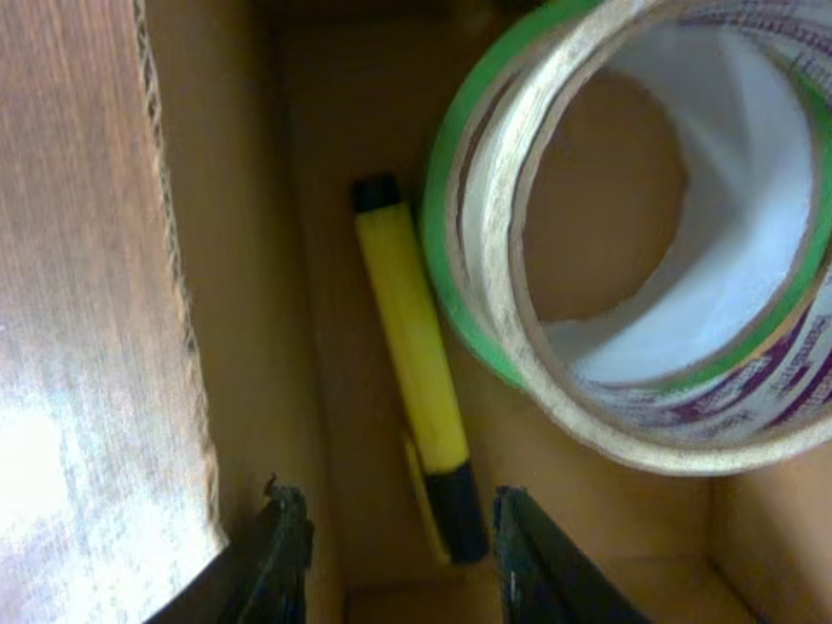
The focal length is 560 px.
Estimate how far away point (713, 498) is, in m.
0.192
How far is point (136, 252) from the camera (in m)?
0.164
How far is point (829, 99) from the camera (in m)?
0.111
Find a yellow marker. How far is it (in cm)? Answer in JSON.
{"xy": [383, 219], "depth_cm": 15.7}
